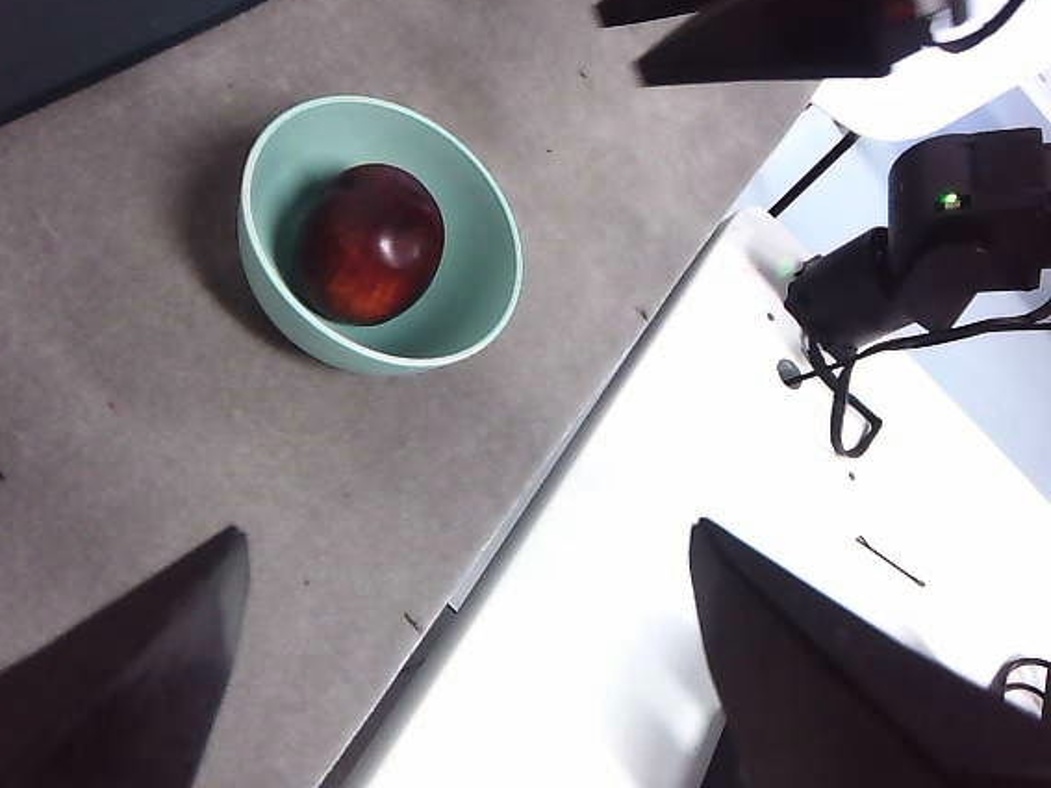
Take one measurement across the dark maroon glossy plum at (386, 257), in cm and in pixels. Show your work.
Actual span ≈ 5.4 cm
Endpoints: (315, 211), (429, 285)
Span in pixels = √((429 − 315)² + (285 − 211)²) = 136 px
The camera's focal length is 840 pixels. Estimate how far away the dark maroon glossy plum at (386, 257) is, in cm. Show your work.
Depth = focal length × actual span ÷ span in pixels = 840 × 5.4 ÷ 136 = 33.4 cm
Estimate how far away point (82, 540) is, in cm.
28.7
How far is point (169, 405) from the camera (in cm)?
32.0
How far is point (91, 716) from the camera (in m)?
0.081
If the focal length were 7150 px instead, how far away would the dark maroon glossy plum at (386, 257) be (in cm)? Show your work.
Depth = focal length × actual span ÷ span in pixels = 7150 × 5.4 ÷ 136 = 283.9 cm
